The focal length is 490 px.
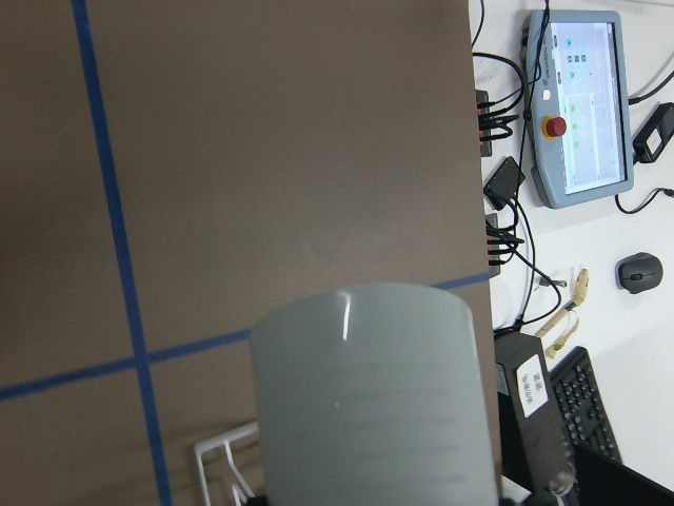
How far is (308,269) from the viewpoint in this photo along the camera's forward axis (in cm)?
47.7

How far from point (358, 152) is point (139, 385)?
291 millimetres

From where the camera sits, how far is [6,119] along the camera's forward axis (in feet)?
1.09

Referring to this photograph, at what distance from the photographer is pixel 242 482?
48.1 cm

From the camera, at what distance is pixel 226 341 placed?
44.9 centimetres

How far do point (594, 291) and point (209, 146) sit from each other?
2.606ft

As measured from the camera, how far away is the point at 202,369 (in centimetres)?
44.1

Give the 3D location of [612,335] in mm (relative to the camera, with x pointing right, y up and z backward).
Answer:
(552, -170, -979)

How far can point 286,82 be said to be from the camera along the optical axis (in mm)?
428

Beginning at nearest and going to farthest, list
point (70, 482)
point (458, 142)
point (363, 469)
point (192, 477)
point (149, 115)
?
point (363, 469)
point (149, 115)
point (70, 482)
point (192, 477)
point (458, 142)

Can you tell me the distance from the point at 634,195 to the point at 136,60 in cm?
89.6

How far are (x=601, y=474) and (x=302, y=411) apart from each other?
589 mm

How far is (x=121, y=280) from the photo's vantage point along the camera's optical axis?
1.288ft

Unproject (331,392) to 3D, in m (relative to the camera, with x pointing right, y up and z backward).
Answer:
(-0.002, -0.036, -0.123)

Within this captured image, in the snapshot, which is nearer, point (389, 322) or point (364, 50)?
point (389, 322)

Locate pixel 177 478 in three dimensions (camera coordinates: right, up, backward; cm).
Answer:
(-14.9, -21.0, -45.2)

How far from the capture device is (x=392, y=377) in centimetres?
12.3

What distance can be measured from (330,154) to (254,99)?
0.288ft

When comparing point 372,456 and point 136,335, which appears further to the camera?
point 136,335

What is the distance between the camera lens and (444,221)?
55.5cm

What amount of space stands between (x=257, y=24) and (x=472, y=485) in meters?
0.39

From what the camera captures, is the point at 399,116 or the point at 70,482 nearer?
the point at 70,482

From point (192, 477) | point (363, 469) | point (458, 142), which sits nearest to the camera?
point (363, 469)
